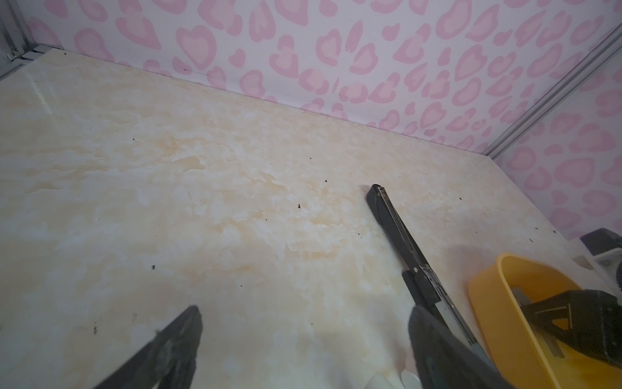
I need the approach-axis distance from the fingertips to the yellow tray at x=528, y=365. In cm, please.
6.5 cm ahead.
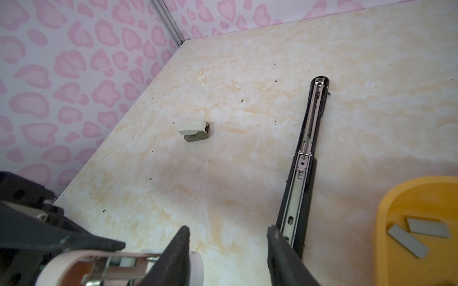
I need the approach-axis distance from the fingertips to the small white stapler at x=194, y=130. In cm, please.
24.5 cm ahead.
